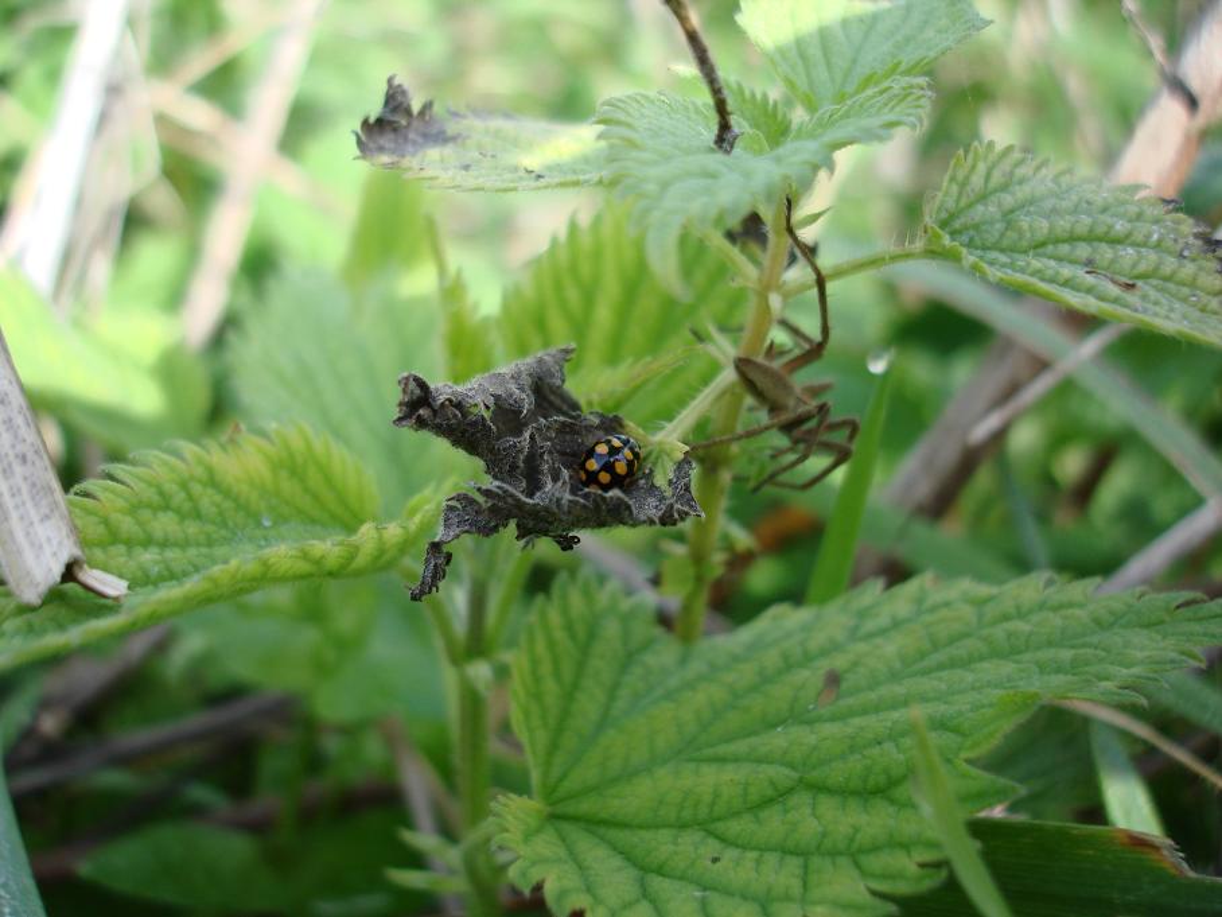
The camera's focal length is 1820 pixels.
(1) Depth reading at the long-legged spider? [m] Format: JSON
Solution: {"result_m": 0.131}
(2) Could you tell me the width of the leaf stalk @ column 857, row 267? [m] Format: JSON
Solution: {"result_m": 0.001}
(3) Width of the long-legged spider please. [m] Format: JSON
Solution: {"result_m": 0.012}
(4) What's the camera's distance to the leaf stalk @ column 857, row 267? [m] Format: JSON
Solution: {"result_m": 0.126}
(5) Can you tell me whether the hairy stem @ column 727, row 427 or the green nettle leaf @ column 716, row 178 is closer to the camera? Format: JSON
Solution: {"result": "green nettle leaf"}
